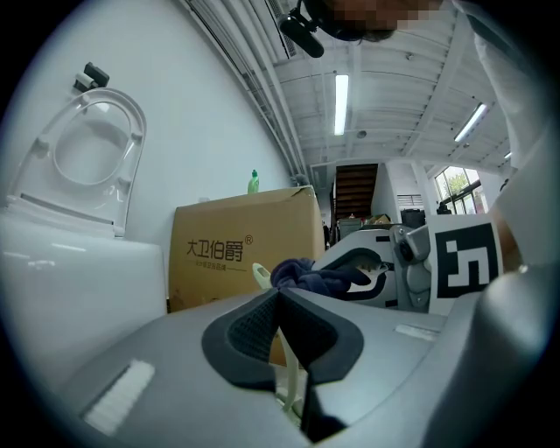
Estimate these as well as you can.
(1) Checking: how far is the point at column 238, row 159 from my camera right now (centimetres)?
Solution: I'd estimate 132.1 cm.
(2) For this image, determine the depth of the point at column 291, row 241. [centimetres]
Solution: Maybe 41.5 cm.
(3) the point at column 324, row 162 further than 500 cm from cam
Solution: No.
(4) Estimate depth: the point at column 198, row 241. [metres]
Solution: Depth: 0.543 m.
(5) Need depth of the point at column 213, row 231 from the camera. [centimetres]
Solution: Maybe 51.9 cm.
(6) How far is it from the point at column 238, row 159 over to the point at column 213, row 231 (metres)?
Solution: It's about 1.093 m.
